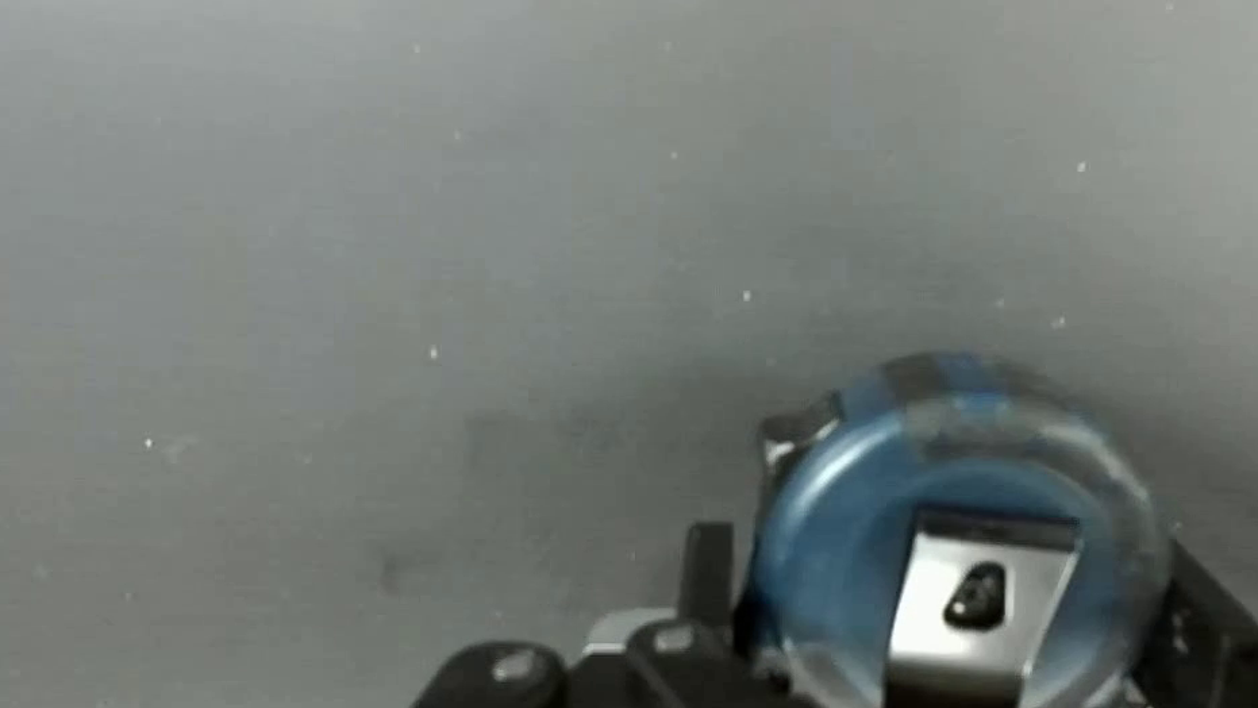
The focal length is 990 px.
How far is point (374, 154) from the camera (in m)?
0.190
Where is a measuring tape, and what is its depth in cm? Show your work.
Position in the image: (961, 553)
Edges: (757, 526), (1167, 571)
Size in pixels = sqrt((1167 - 757)**2 + (571 - 526)**2) = 412 px
Real size ~ 6.0 cm
Distance from the camera = focal length * real size / size in pixels = 990 * 6.0 / 412 = 14.4 cm
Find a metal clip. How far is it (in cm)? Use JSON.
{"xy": [961, 661], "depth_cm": 14.6}
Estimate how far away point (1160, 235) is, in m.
0.186
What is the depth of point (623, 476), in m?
0.208
